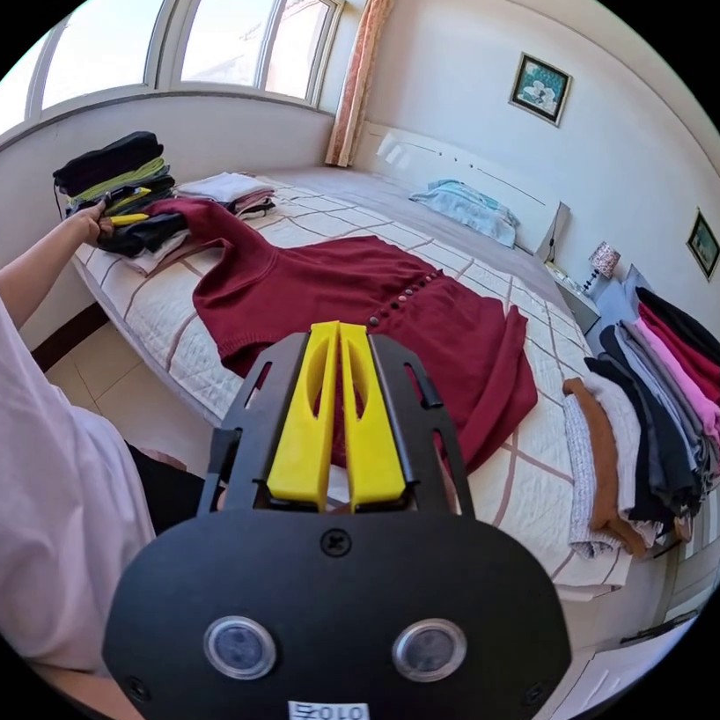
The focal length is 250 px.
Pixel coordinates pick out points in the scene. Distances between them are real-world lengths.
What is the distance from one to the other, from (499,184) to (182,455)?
3018 millimetres

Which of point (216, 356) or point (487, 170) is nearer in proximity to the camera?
point (216, 356)

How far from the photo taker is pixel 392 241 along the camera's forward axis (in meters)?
0.88

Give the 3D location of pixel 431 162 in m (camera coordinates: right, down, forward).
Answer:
(0.734, -1.907, 1.895)

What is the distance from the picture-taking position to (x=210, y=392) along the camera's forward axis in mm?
369

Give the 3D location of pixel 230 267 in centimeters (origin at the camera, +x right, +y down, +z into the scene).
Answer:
(-28.6, -20.8, 47.7)

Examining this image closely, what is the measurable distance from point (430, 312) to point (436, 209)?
1638mm

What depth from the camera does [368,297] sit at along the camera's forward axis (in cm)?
54.0

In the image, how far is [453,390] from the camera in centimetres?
42.2

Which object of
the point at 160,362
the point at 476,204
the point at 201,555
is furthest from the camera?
the point at 476,204

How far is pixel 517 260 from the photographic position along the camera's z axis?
1374 mm

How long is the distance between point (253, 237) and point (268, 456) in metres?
0.60

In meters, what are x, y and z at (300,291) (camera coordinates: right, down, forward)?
(-0.123, -0.142, 0.491)

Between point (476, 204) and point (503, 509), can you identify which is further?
point (476, 204)

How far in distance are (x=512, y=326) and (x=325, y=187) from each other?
134.1 cm

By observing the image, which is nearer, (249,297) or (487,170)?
(249,297)

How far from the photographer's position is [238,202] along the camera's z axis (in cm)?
64.7

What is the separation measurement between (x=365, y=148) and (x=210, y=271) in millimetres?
2622

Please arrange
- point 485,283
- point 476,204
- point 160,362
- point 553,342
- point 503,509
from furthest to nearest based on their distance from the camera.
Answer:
point 476,204
point 485,283
point 553,342
point 160,362
point 503,509

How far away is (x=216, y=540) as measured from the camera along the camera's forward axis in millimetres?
40

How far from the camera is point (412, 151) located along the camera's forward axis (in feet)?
6.25

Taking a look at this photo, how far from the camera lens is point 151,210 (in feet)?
1.47

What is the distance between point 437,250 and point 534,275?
0.82 metres
